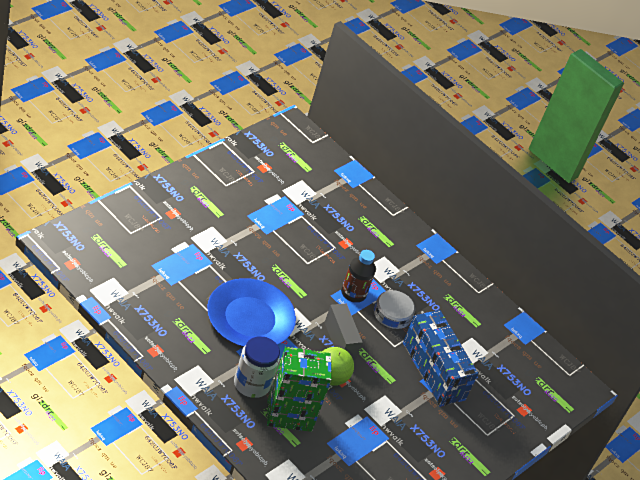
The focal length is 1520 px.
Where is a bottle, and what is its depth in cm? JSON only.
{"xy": [359, 277], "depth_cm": 319.5}
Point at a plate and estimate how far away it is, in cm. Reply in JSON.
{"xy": [251, 311], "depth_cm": 316.5}
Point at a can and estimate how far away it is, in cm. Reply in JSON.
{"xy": [394, 309], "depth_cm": 321.6}
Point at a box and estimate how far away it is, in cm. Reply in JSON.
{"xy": [299, 389], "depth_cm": 289.4}
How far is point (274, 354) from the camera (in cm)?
295.8
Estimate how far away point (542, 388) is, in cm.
320.6
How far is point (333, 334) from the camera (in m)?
3.15
